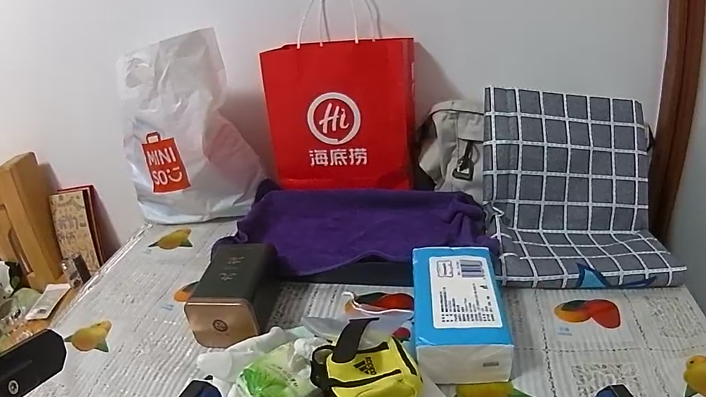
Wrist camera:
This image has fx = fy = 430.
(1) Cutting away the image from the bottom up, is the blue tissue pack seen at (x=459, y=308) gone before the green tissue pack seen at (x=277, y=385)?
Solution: no
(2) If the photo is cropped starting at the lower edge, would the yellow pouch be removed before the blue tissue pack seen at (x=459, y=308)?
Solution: yes
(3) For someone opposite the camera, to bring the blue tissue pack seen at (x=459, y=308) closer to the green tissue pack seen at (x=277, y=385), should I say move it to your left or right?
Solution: right
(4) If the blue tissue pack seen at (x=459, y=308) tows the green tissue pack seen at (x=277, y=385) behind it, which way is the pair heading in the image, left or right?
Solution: right
